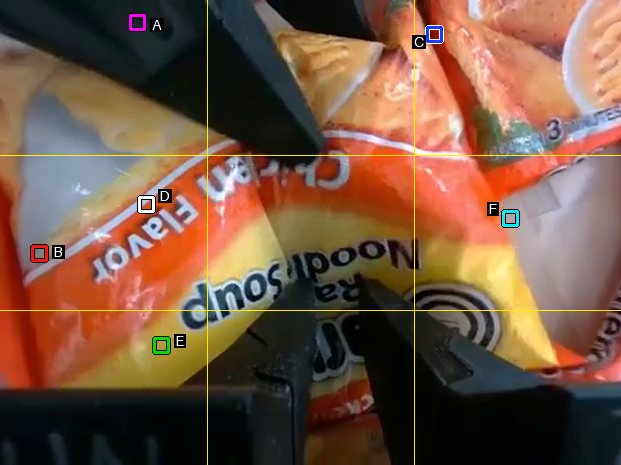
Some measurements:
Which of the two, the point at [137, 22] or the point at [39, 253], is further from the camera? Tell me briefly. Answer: The farther one is the point at [39, 253].
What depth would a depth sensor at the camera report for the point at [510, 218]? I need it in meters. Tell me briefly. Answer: About 0.138 m from the camera.
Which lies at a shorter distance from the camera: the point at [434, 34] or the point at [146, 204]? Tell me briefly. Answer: The point at [146, 204] is nearer.
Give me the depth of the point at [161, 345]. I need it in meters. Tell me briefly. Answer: The camera is 0.092 m from the point at [161, 345].
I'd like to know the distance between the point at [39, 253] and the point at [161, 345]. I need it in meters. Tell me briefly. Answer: The distance is about 0.034 m.
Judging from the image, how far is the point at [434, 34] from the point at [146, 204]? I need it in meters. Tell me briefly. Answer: I'd say 0.098 m.
